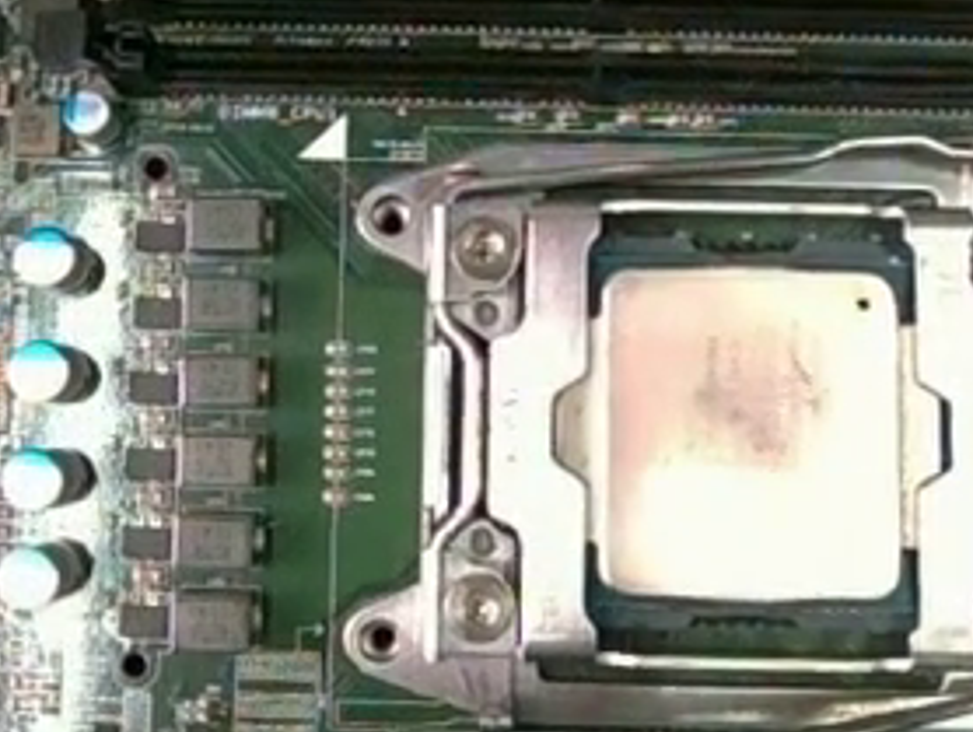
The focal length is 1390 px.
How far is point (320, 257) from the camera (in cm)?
18.7
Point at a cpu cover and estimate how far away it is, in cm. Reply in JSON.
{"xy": [498, 425], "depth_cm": 17.9}
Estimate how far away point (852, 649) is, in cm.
17.6
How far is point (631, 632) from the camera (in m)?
0.179
